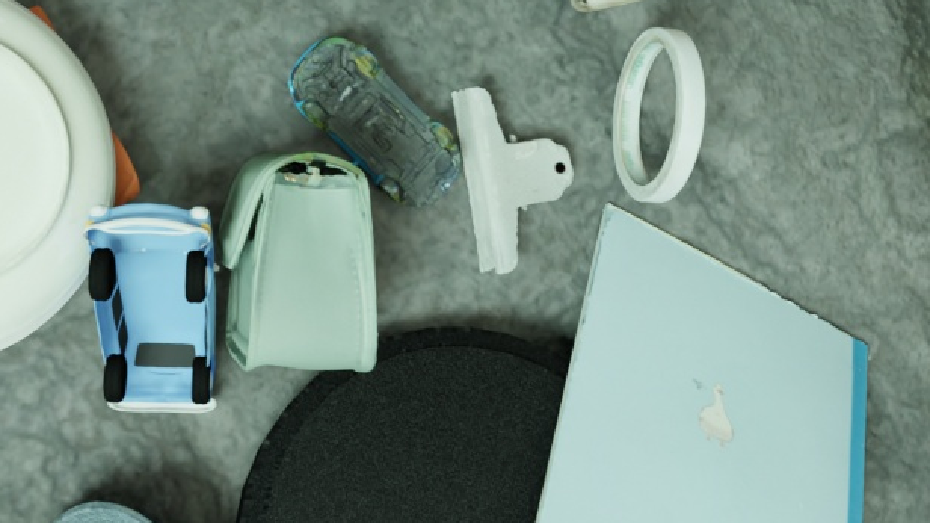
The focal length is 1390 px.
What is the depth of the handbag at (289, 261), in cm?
68.0
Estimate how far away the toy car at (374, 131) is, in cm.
73.7
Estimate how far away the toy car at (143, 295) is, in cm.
66.2
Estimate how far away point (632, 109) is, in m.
0.733
